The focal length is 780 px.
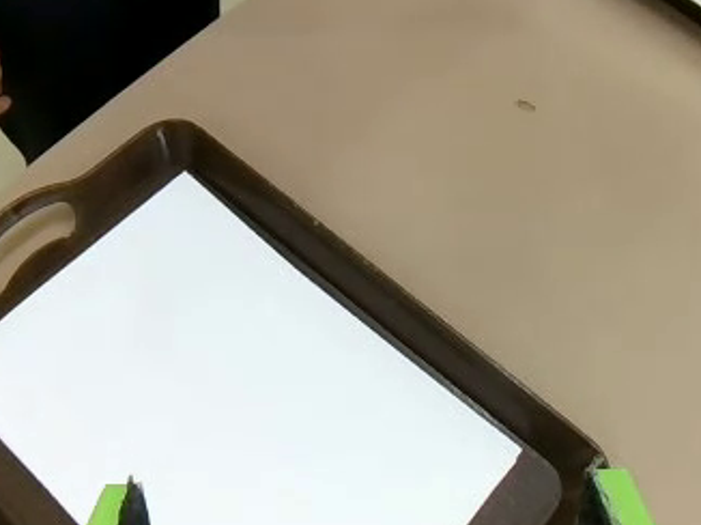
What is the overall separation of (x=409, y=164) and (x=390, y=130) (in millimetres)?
34

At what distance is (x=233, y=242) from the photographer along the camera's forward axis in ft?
1.69

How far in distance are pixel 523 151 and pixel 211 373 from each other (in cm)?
29.2

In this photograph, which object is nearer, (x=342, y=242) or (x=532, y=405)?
(x=532, y=405)

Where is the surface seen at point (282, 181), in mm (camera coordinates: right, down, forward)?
(-48, -57, 548)

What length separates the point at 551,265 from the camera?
542 millimetres

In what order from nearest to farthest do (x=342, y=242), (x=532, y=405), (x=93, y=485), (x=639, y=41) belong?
1. (x=93, y=485)
2. (x=532, y=405)
3. (x=342, y=242)
4. (x=639, y=41)

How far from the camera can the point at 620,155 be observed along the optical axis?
59.7cm

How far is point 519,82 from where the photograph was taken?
2.035 ft

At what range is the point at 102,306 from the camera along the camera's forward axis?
484mm

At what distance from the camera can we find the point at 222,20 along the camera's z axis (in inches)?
24.07

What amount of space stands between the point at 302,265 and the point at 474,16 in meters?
0.29

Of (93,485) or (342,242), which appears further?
(342,242)

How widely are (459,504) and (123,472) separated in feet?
0.66

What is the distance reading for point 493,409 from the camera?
18.80 inches

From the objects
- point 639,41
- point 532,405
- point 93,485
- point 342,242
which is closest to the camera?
point 93,485

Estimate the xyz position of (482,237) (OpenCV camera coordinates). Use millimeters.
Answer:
(94, -17, 547)

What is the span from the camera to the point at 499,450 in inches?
18.55

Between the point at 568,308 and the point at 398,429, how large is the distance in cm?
15.3

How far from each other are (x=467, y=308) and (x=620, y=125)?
22.5 cm

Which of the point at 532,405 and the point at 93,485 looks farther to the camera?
the point at 532,405

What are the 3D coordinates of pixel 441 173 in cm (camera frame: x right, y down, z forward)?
(6.7, -6.6, 56.9)

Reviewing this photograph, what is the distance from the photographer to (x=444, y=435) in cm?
47.2
